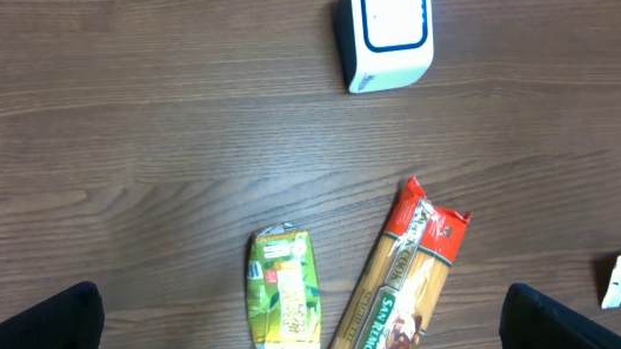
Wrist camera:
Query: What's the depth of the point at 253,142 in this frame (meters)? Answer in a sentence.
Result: From the viewpoint of this photo, the point at 253,142 is 0.42 meters away.
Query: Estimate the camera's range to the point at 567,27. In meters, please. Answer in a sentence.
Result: The point at 567,27 has a depth from the camera of 0.53 meters.
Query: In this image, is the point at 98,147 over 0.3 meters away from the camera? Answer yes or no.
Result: yes
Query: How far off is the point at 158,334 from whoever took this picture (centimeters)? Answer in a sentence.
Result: The depth of the point at 158,334 is 38 centimeters.
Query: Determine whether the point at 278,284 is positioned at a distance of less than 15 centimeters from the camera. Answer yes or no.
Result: no
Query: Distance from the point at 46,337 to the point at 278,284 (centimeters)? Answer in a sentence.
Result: From the point at 278,284 to the point at 46,337 it is 31 centimeters.
